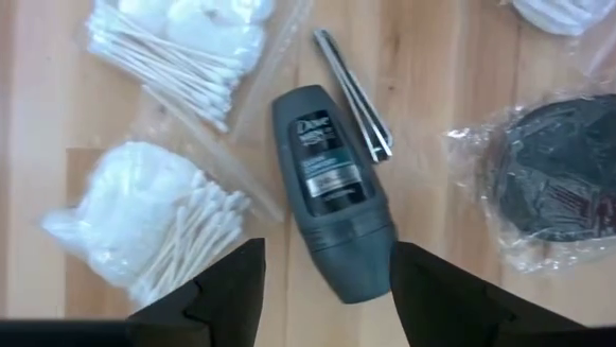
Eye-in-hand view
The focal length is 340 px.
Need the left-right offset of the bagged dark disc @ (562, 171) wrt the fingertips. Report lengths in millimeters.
Approximately 131mm right.

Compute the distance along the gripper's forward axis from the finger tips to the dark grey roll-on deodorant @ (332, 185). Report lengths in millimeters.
Approximately 53mm.

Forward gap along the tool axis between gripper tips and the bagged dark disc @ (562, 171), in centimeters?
About 8cm.

